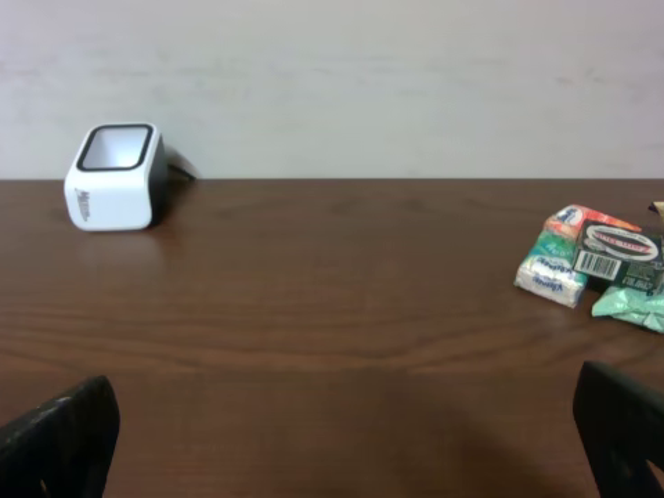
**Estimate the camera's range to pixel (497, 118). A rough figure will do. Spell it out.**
Fifty-six centimetres.

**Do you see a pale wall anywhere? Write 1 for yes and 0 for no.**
1

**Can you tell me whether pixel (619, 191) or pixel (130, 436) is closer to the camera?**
Pixel (130, 436).

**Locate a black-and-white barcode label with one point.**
(617, 259)

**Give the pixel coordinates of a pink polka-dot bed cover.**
Can't see any pink polka-dot bed cover.

